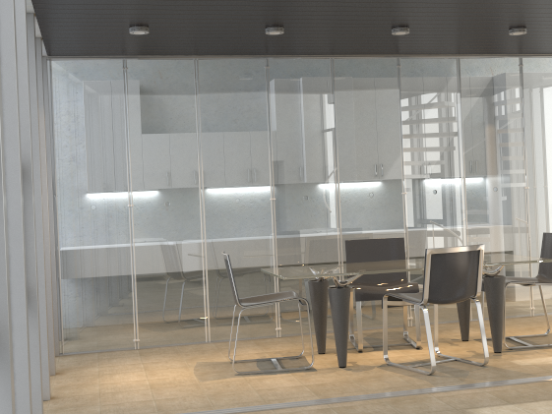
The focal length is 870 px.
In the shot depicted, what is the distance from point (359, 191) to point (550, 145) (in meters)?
2.13

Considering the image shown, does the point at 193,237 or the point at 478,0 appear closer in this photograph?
the point at 478,0

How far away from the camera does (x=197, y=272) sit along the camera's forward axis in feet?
27.0

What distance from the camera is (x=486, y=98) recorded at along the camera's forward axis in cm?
882

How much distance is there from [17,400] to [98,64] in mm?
4315

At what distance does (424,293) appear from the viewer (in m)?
6.32

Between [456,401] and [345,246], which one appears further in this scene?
[345,246]

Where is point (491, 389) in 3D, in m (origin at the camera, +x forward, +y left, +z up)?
(5.77, -1.43, -1.21)

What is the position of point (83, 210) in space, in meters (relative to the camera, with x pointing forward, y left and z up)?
(8.00, 1.75, -0.03)

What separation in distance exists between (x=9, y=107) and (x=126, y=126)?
3720 millimetres

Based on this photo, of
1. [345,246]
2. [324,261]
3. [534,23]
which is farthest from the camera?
[324,261]

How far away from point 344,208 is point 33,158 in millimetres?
3386

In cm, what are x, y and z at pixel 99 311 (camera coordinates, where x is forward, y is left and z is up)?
(802, 160, -95)

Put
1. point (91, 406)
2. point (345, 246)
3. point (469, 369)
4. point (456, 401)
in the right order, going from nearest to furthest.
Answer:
point (456, 401) → point (91, 406) → point (469, 369) → point (345, 246)

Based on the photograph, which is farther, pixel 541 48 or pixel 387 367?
pixel 541 48

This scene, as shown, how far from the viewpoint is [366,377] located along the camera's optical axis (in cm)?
637

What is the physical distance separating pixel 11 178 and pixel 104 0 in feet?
6.29

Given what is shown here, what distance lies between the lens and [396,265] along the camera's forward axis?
7.17 metres

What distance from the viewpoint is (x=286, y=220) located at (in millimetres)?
8365

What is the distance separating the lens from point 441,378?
20.4 ft

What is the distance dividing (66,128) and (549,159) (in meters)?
4.84

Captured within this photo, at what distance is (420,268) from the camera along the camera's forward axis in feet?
22.2

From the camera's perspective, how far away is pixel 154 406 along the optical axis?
19.0ft
